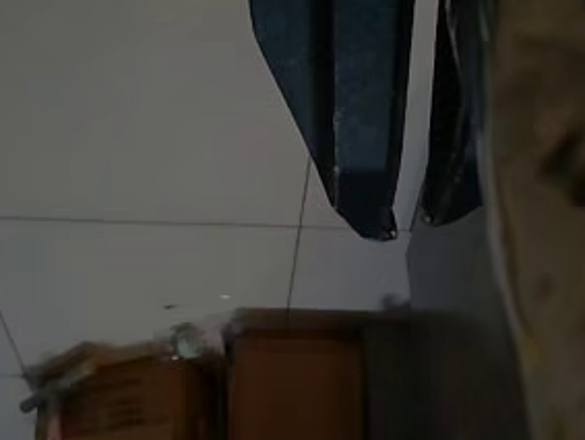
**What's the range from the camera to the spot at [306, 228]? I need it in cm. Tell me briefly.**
Looks like 129.0 cm.

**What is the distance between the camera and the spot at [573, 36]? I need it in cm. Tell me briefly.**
5.7 cm.

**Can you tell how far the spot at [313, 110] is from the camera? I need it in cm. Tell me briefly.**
7.9 cm or so.

